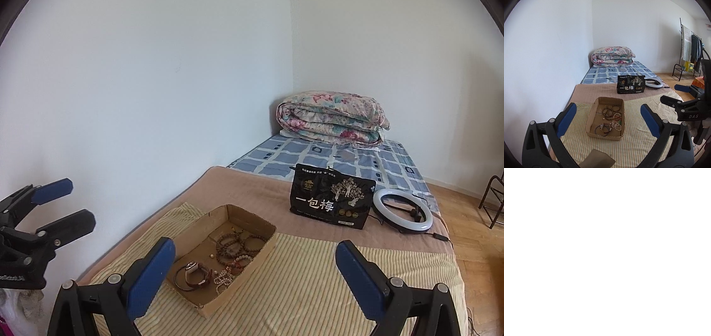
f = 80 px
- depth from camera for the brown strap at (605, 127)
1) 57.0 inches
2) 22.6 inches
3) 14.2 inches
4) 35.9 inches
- 3
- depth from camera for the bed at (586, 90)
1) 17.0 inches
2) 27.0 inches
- 2
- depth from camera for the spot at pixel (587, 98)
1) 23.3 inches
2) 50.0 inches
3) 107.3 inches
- 1
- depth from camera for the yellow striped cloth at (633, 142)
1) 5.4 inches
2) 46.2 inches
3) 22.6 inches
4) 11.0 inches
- 4
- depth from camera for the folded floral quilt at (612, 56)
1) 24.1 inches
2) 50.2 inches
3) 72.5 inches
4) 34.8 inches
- 2
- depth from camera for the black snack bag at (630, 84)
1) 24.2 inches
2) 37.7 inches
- 1
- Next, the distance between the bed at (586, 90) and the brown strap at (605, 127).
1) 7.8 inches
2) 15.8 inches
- 2
